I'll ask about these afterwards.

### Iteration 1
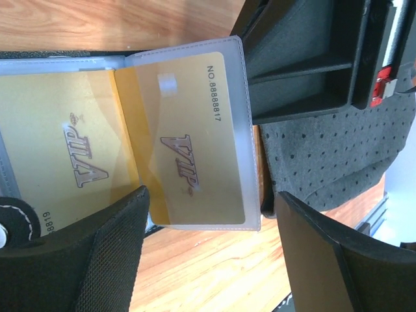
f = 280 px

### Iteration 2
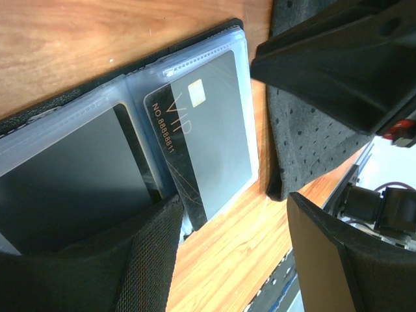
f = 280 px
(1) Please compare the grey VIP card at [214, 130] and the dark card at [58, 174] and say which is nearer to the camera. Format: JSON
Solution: {"result": "dark card"}
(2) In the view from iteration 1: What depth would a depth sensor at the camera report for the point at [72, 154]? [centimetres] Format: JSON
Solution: {"result_cm": 12.4}
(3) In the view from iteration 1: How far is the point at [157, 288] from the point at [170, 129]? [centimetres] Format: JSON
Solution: {"result_cm": 10.9}
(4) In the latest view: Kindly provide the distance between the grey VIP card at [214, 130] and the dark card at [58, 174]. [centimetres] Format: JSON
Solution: {"result_cm": 7.4}
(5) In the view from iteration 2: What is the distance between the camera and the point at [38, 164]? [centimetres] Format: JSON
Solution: {"result_cm": 9.0}
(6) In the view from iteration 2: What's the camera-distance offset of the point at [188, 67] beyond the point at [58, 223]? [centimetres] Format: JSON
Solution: {"result_cm": 2.3}
